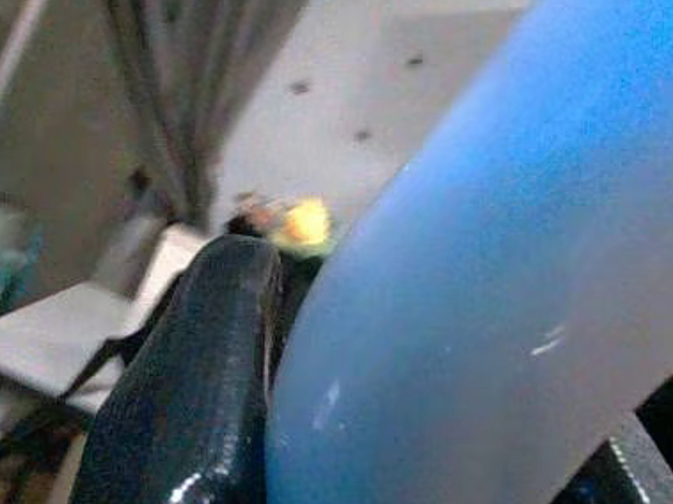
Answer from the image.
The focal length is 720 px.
Q1. Can you see whether the surface at (620, 245) or the surface at (75, 378) is farther from the camera?
A1. surface at (75, 378)

Q2. What's the range from the camera to the surface at (577, 352)? Answer in millimeters.
A2. 63

Q3. What's the camera depth reading for the surface at (123, 396)? Answer in millimeters.
A3. 65

Q4. what is distance of the surface at (597, 377) to the camera
Answer in millimeters.
A4. 64

